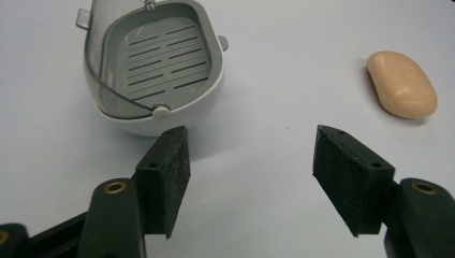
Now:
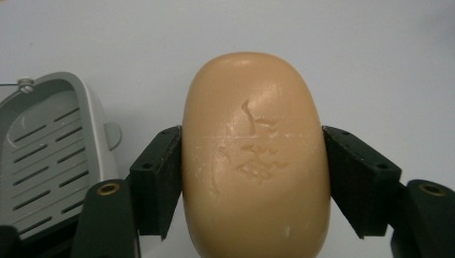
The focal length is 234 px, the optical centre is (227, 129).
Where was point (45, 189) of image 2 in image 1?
[158, 73]
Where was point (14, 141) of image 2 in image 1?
[129, 44]
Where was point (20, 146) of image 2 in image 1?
[135, 47]
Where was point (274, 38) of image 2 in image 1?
[328, 34]
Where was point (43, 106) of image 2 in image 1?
[156, 25]
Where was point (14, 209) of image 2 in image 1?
[129, 84]
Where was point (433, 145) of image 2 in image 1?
out of view
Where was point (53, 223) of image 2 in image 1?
[166, 93]
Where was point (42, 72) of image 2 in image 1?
hidden
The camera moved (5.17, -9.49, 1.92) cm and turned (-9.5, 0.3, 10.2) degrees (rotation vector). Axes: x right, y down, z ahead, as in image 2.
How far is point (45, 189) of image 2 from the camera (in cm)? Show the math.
Match in image 1: (158, 73)
Lens distortion: small
Corrected for the turn = (158, 73) rotated by (9.5, -0.3, -10.2) degrees = (140, 44)
Parallax in y = 44 - 189 = -145 px
Pixels from centre = 44 - 129 = -85 px
Depth = (focal length * move down - pixels from centre * move ahead) / parallax = (234 * (-9.49) - (-85) * 1.92) / (-145) = (-2220.66 - (-163.2)) / (-145) = -2057.46 / (-145) = 14.2 cm
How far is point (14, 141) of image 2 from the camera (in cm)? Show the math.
Match in image 1: (129, 44)
Lens distortion: small
Corrected for the turn = (129, 44) rotated by (9.5, -0.3, -10.2) degrees = (102, 18)
Parallax in y = 18 - 141 = -123 px
Pixels from centre = 18 - 129 = -111 px
Depth = (focal length * move down - pixels from centre * move ahead) / parallax = (234 * (-9.49) - (-111) * 1.92) / (-123) = (-2220.66 - (-213.12)) / (-123) = -2007.54 / (-123) = 16.3 cm
